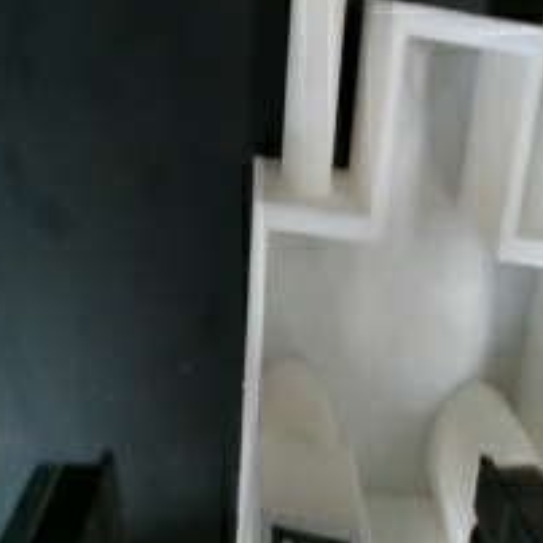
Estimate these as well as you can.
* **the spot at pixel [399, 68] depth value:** 106 mm
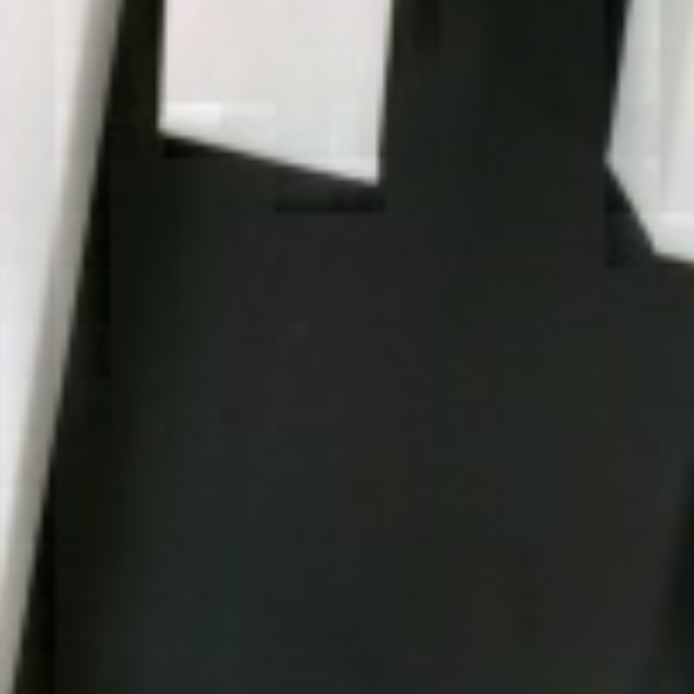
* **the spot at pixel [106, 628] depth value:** 197 mm
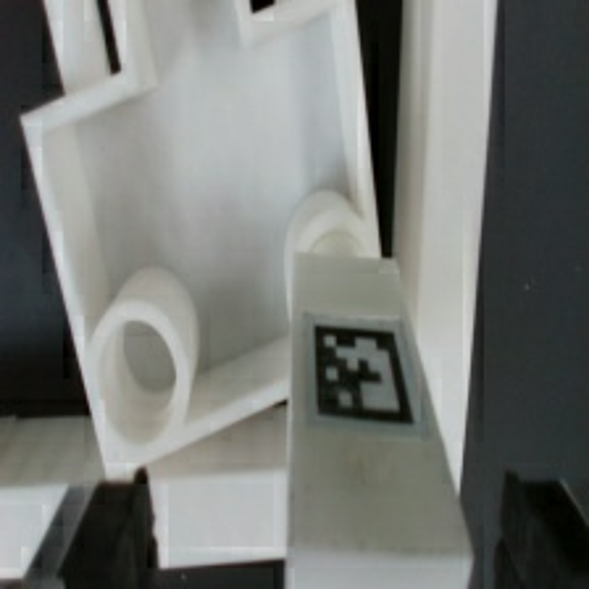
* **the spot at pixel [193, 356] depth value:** 149 mm
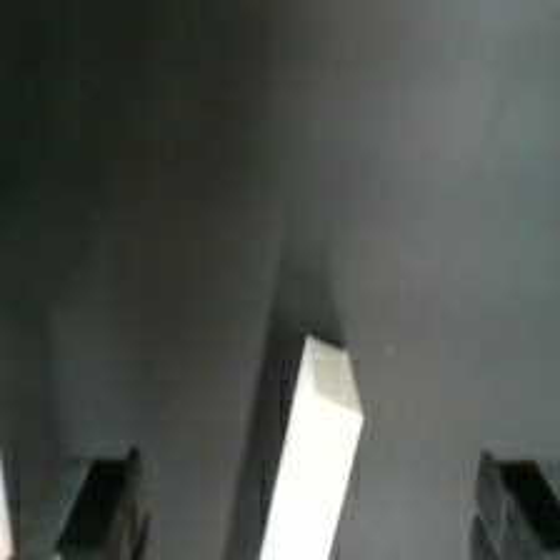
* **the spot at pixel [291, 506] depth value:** 169 mm
